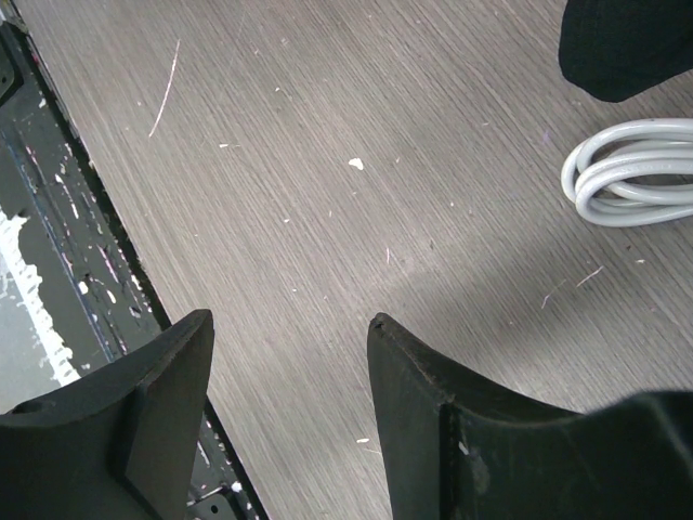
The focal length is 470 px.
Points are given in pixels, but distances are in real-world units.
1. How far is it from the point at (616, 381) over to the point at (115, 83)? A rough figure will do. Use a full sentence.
The Euclidean distance from the point at (616, 381) to the point at (115, 83) measures 0.42 m.
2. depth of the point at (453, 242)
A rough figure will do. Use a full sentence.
Looking through the camera, the point at (453, 242) is about 0.30 m away.
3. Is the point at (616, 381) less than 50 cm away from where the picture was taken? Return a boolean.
true
